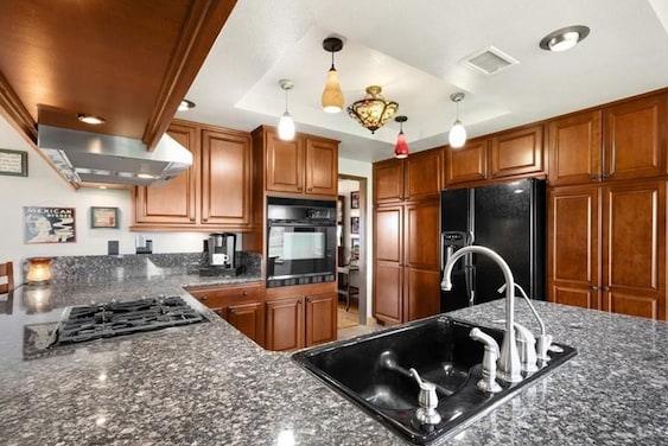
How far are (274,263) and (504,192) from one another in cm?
207

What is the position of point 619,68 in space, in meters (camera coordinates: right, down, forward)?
(1.64, -0.88, 1.85)

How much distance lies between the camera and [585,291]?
2391 millimetres

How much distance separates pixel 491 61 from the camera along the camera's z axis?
5.87 feet

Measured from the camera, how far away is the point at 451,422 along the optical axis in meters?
0.60

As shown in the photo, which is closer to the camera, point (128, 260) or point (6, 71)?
point (6, 71)

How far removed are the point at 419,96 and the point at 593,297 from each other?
2.05 meters

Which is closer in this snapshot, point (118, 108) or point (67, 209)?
point (118, 108)

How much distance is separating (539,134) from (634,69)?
877 mm

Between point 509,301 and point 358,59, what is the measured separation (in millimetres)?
1836

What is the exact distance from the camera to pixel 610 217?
2304mm

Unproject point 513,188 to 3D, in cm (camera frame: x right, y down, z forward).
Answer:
(147, -28, 264)

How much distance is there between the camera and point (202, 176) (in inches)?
114

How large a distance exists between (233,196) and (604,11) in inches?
108

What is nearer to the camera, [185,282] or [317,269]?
[185,282]

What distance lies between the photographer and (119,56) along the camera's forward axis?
0.85 meters

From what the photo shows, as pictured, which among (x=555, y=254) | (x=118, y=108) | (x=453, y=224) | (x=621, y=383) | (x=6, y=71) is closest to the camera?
(x=621, y=383)

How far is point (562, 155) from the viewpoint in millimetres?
2571

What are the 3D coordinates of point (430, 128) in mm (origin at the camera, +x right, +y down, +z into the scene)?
(972, -946, 3276)

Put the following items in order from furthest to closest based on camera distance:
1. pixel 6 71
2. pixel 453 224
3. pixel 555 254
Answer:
pixel 453 224, pixel 555 254, pixel 6 71

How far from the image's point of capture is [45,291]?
2.11 m

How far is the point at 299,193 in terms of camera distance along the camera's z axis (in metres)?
3.12

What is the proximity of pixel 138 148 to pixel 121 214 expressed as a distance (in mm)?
1449
